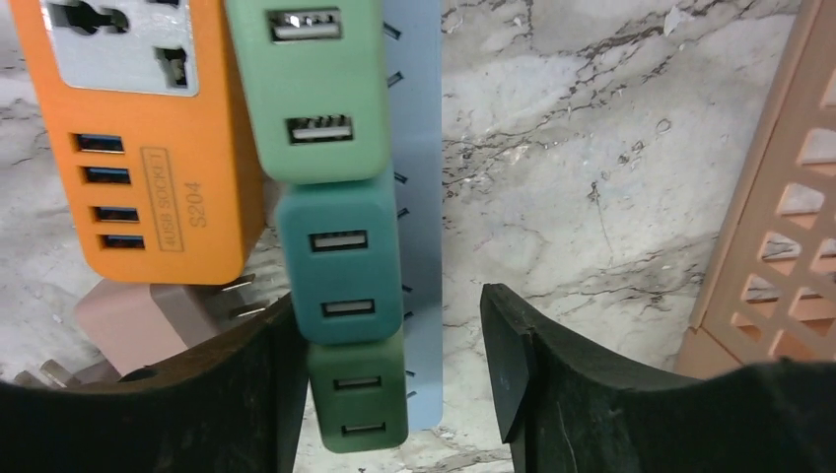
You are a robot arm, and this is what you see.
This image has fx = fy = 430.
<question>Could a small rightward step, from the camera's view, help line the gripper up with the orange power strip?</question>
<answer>no</answer>
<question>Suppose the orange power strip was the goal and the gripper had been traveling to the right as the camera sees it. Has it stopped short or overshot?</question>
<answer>overshot</answer>
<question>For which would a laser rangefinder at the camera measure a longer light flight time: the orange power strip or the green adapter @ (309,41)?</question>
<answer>the orange power strip</answer>
